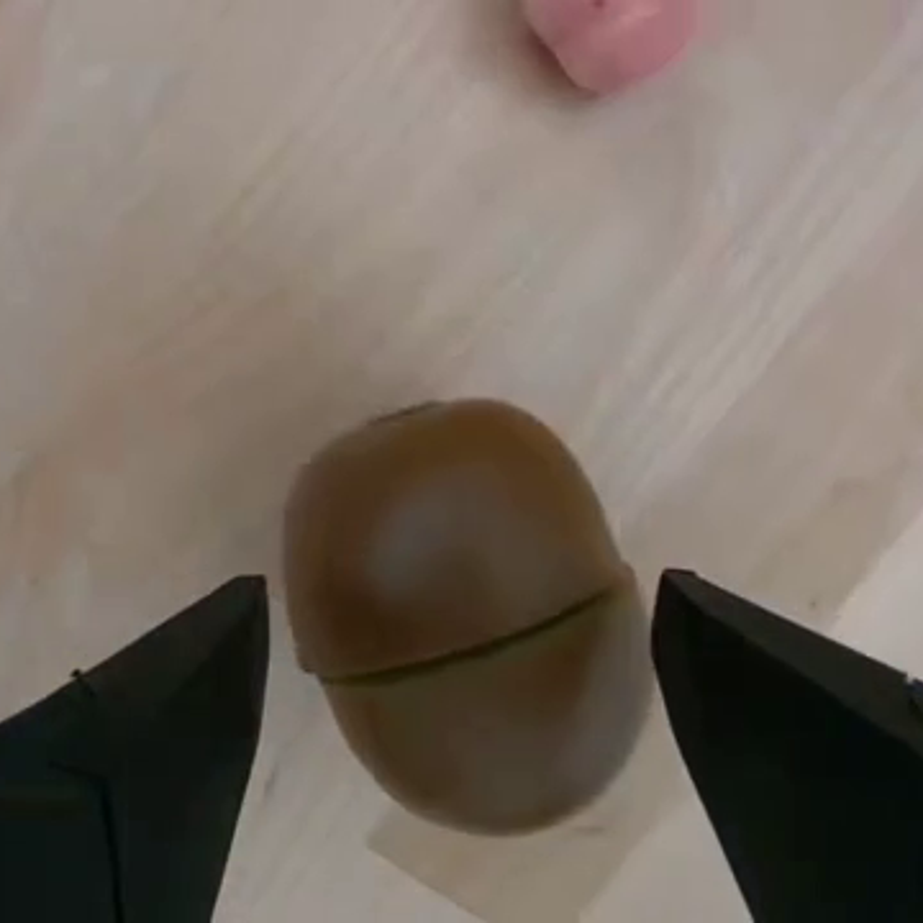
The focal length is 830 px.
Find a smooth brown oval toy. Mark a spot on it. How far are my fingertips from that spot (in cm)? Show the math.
Where the fingertips would meet: at (454, 608), depth ≈ 10.9 cm
Smooth brown oval toy: at (467, 619), depth ≈ 11.0 cm
Ahead = object depth - fingertip depth = 11.0 - 10.9 = 0.1 cm
Right of the fingertips ≈ 0.2 cm
Down from the fingertips ≈ 0.2 cm
Total distance = √(ahead² + right² + down²) = √(0.1² + 0.2² + 0.2²) = 0.3 cm
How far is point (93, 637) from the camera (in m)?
0.146
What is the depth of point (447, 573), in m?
0.110
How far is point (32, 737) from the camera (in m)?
0.064
